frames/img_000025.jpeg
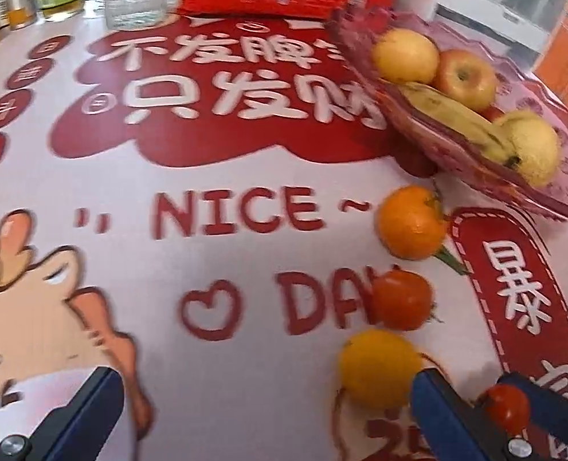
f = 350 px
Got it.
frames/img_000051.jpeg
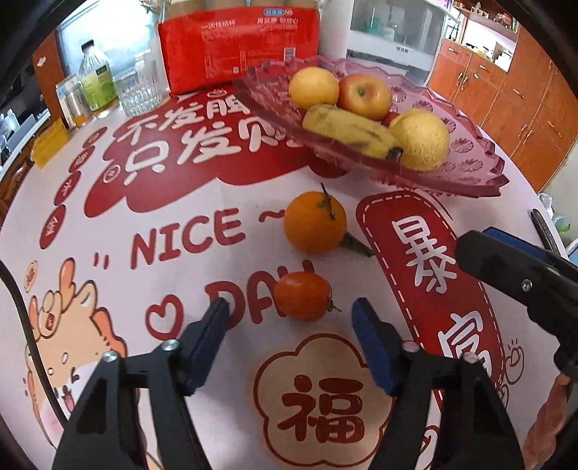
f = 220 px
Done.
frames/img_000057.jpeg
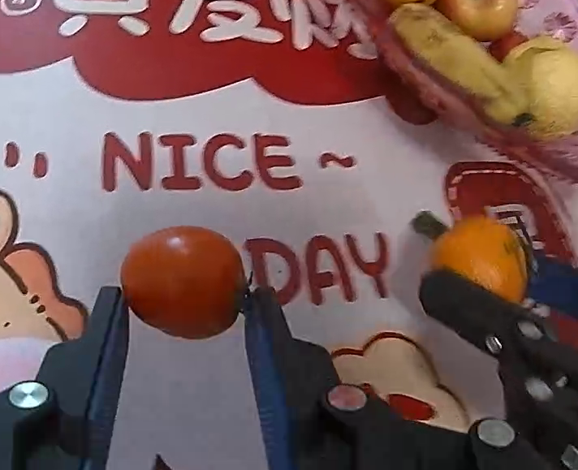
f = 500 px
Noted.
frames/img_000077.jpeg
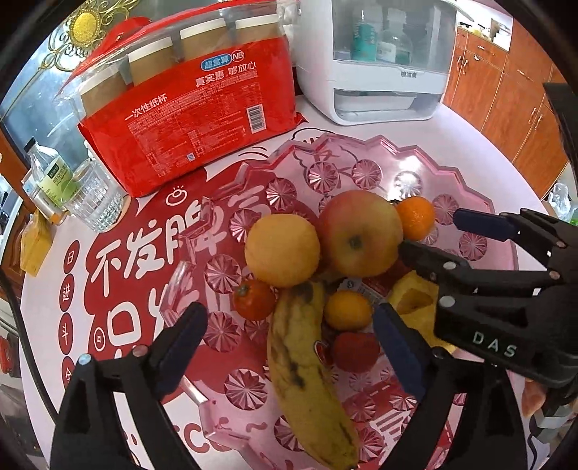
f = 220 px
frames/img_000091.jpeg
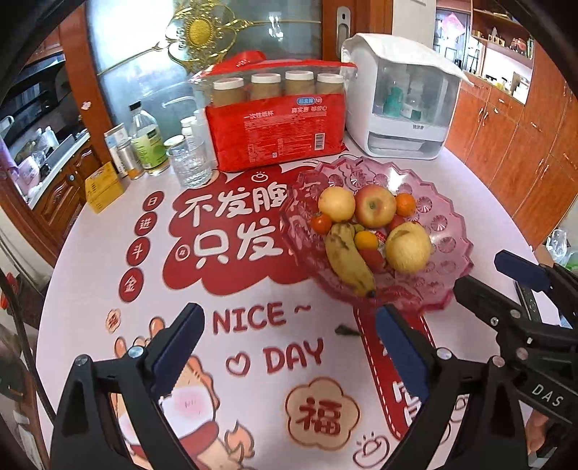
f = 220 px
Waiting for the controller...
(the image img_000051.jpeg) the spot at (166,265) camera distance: 13.8 centimeters
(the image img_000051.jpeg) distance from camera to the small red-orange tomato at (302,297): 11.1 centimeters
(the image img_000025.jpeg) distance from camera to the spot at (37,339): 12.7 centimeters
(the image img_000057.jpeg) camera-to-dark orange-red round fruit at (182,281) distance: 10.6 centimeters
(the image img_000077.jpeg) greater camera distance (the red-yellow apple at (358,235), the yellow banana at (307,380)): the red-yellow apple
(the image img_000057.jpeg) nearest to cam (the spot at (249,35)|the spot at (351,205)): the spot at (351,205)
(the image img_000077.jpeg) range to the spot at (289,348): 11.7 centimeters
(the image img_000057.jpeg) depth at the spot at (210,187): 22.0 centimeters
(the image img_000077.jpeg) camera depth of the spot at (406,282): 14.1 centimeters
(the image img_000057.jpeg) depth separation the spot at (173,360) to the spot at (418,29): 6.5 centimeters
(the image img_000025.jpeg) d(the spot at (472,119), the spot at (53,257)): 23.4 centimeters
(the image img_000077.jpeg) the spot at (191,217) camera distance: 24.7 centimeters
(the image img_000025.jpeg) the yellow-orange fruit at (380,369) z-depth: 12.3 centimeters
